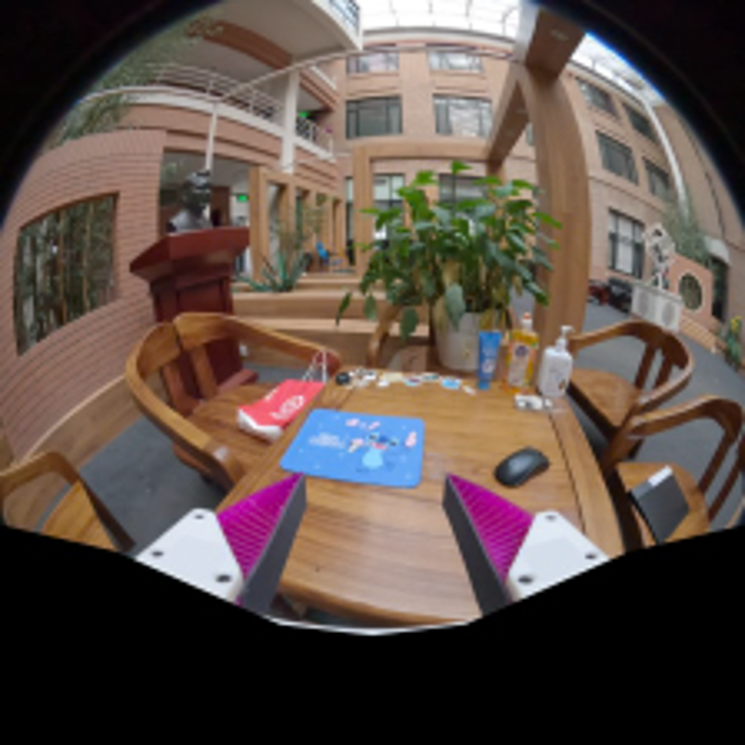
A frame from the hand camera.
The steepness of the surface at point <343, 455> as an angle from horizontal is 1°.
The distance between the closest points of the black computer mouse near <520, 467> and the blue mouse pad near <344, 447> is 137 mm.
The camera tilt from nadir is 64°.
